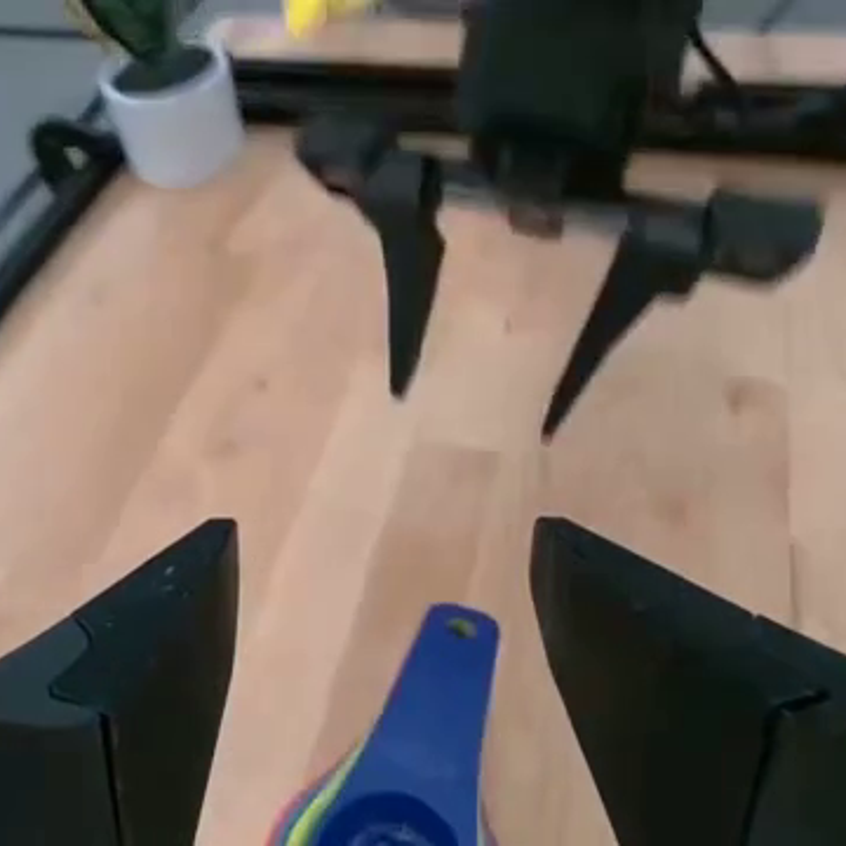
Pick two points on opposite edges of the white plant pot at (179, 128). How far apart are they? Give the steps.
True size: about 9.4 cm
Edges: (116, 129), (235, 102)
Apparent size = sqrt((235 - 116)^2 + (129 - 102)^2) = 122 px
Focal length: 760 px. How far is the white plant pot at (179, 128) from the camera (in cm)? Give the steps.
Distance = focal length * true size / apparent size = 760 * 9.4 / 122 = 58.6 cm
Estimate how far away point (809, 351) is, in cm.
42.8
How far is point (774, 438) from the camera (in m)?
0.397
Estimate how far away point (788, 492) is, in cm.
37.7
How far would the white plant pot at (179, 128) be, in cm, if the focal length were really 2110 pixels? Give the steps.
Distance = focal length * true size / apparent size = 2110 * 9.4 / 122 = 162.6 cm
